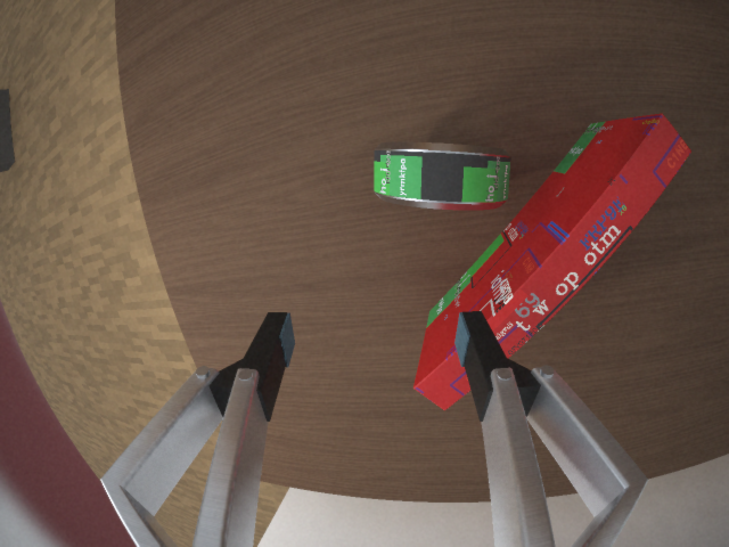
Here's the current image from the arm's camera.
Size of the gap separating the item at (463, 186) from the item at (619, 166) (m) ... 0.022
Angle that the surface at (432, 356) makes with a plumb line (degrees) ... 0
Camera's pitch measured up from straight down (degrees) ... 25
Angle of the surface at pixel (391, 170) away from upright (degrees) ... 51
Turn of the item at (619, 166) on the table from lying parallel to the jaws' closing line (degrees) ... 54
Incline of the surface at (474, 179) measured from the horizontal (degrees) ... 26
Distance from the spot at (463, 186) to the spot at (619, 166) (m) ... 0.082
